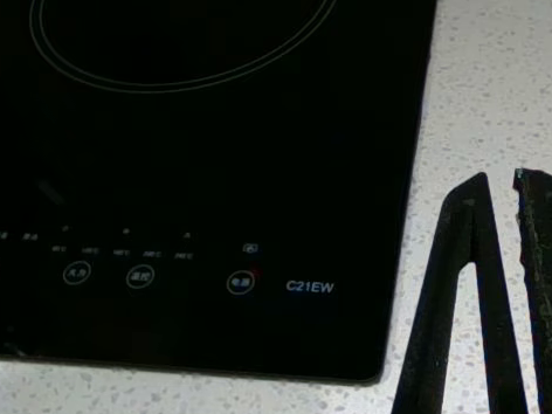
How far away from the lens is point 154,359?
0.34 metres

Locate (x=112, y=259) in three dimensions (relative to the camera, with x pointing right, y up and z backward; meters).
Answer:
(-0.072, -0.024, -0.373)

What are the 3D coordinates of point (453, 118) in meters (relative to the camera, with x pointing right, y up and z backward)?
(0.093, 0.047, -0.389)

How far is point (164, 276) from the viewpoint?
361 mm

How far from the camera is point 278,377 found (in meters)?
0.32

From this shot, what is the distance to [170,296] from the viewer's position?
13.90 inches

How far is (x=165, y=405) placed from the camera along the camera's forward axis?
0.33 meters

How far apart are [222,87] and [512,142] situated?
161 millimetres

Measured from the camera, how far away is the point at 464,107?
1.287 feet

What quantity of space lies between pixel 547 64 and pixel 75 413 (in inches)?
11.41

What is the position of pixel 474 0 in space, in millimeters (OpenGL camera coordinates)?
(119, 125, -441)

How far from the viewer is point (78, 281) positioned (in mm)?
369

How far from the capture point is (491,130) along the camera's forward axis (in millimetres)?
380

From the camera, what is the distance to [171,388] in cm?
33.2
